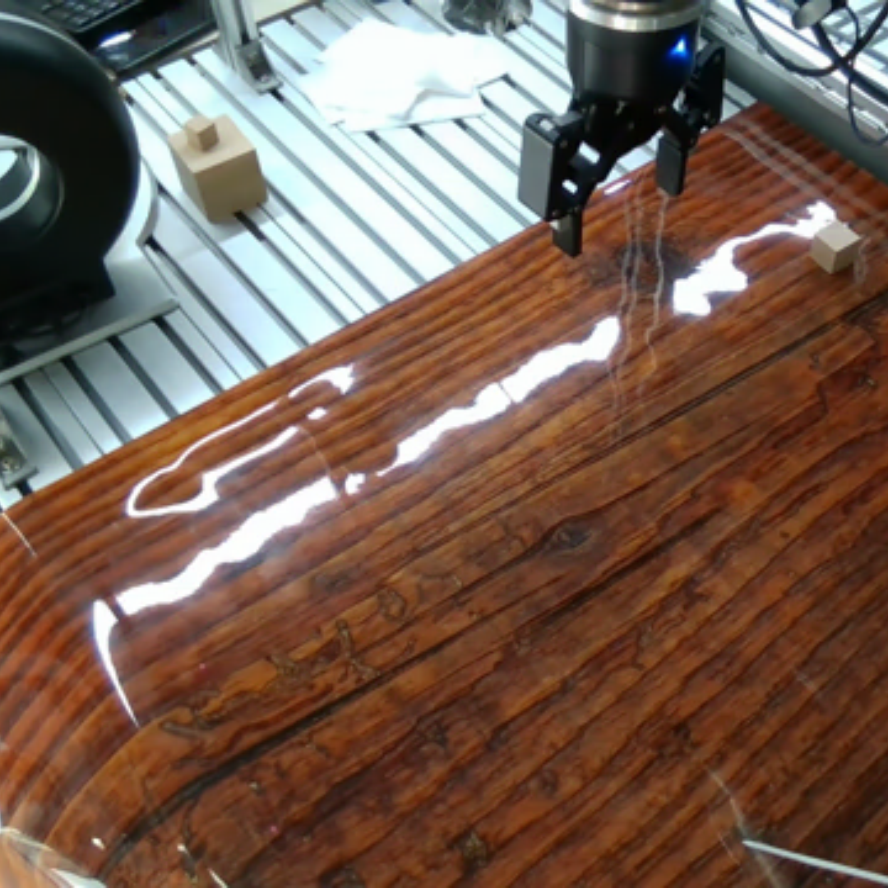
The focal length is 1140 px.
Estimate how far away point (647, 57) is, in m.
0.611
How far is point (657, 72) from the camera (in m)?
0.620
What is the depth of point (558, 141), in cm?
63.5
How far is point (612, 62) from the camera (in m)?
0.615
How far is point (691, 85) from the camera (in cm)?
71.4
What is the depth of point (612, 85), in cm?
62.6
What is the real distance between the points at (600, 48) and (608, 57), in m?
0.007
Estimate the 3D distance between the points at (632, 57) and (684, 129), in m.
0.099
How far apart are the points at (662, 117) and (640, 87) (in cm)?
5.2
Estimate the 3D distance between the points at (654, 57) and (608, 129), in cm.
5.9
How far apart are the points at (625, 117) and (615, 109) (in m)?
0.007
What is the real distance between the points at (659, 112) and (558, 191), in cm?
7.6
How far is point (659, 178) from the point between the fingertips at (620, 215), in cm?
4.3
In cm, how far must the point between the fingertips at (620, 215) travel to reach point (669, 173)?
4.4
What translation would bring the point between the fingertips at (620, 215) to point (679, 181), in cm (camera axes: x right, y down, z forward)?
3.9, -2.3, 0.3
